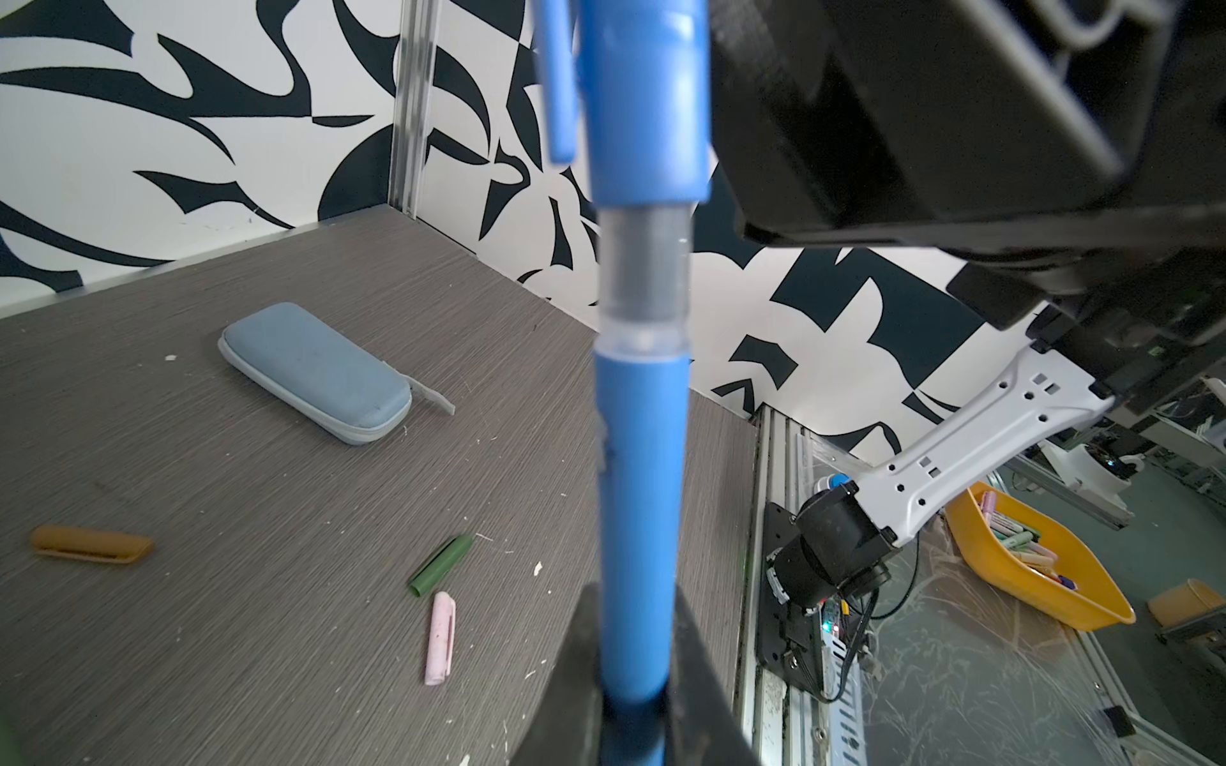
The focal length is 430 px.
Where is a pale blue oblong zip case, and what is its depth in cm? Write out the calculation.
Pixel: (318, 371)
Edges: (236, 321), (400, 423)
Size in the image = √((400 - 236)² + (423 - 321)²) = 193 px
True size ≈ 18.0 cm
Depth = focal length · true size / size in the image = 430 · 18.0 / 193 = 40.1 cm
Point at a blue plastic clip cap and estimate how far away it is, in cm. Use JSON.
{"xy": [641, 99], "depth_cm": 3.8}
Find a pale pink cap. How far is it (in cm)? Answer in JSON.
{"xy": [440, 637], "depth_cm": 32.1}
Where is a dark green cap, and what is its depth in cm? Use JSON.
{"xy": [441, 563], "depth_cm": 35.7}
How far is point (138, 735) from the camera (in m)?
0.24
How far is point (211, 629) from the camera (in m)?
0.28
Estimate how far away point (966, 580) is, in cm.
63.8
